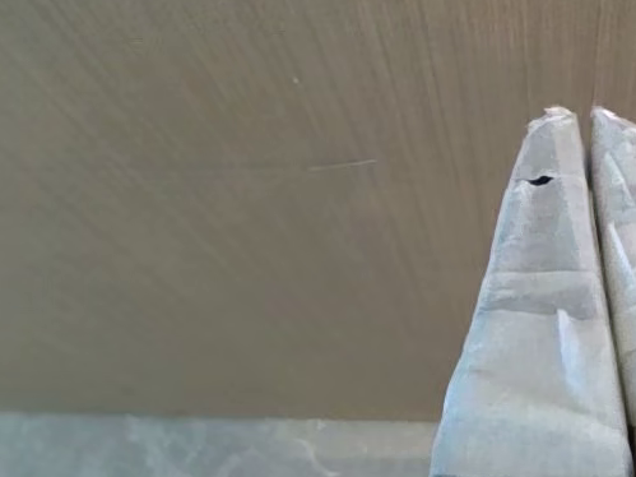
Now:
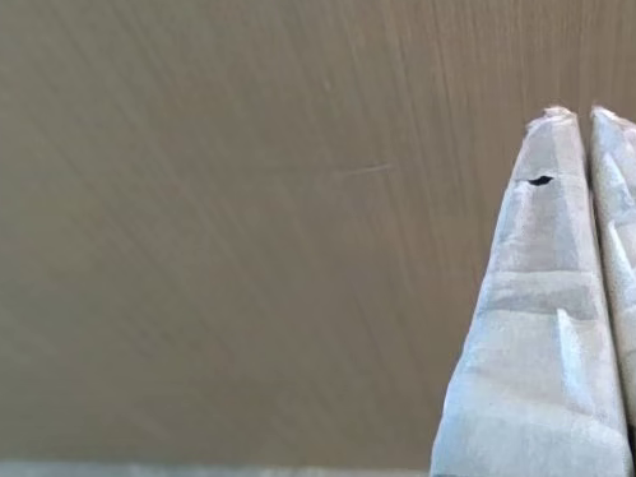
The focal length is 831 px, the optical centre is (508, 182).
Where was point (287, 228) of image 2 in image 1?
[264, 218]
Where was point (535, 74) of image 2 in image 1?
[543, 64]
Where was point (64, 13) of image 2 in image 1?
out of view
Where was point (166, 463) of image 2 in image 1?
[162, 415]
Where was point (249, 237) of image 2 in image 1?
[223, 226]
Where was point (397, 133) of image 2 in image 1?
[381, 127]
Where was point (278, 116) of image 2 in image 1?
[242, 110]
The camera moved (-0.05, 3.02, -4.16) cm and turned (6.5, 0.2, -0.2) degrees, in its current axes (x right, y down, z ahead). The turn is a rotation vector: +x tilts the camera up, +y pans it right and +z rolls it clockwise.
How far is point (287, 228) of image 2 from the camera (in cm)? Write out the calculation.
Match in image 1: (264, 218)
Lens distortion: small
Corrected for the turn = (264, 218) rotated by (-6.5, -0.2, 0.2) degrees = (258, 313)
Disparity in y = 313 - 228 = 85 px
Pixels from centre = 313 - 182 = 131 px
Depth = (focal length × move down - pixels from centre × move ahead) / disparity = (831 × 3.02 - 131 × (-4.16)) / 85 = (2509.62 - (-544.96)) / 85 = 3054.58 / 85 = 35.9 cm
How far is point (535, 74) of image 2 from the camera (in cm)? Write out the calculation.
Match in image 1: (543, 64)
Lens distortion: small
Corrected for the turn = (543, 64) rotated by (-6.5, -0.2, 0.2) degrees = (540, 159)
Disparity in y = 159 - 74 = 85 px
Pixels from centre = 159 - 182 = -23 px
Depth = (focal length × move down - pixels from centre × move ahead) / disparity = (831 × 3.02 - (-23) × (-4.16)) / 85 = (2509.62 - 95.68) / 85 = 2413.94 / 85 = 28.4 cm
